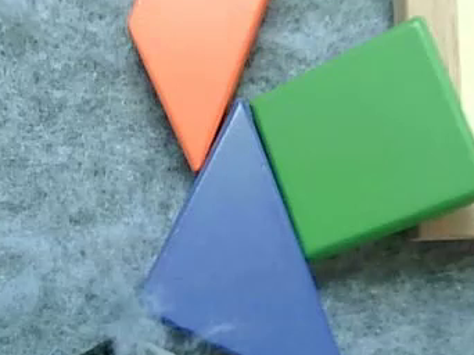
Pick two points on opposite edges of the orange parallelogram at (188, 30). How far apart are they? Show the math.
Actual span: about 2.5 cm
Edges: (132, 9), (248, 54)
Apparent span = sqrt((248 - 132)^2 + (54 - 9)^2) = 124 px
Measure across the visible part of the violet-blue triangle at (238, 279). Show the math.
Actual span: about 3.1 cm
Edges: (151, 312), (303, 255)
Apparent span = sqrt((303 - 151)^2 + (312 - 255)^2) = 162 px
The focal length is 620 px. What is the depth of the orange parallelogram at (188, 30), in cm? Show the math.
Distance from the camera = focal length * actual span / apparent span = 620 * 2.5 / 124 = 12.5 cm
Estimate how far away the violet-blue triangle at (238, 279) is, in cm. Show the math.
Distance from the camera = focal length * actual span / apparent span = 620 * 3.1 / 162 = 11.9 cm
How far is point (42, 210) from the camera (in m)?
0.135
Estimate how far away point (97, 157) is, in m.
0.135
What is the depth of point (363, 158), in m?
0.115
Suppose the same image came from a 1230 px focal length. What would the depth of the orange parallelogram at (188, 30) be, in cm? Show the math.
Distance from the camera = focal length * actual span / apparent span = 1230 * 2.5 / 124 = 24.8 cm
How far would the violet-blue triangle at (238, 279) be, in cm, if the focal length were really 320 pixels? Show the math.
Distance from the camera = focal length * actual span / apparent span = 320 * 3.1 / 162 = 6.1 cm
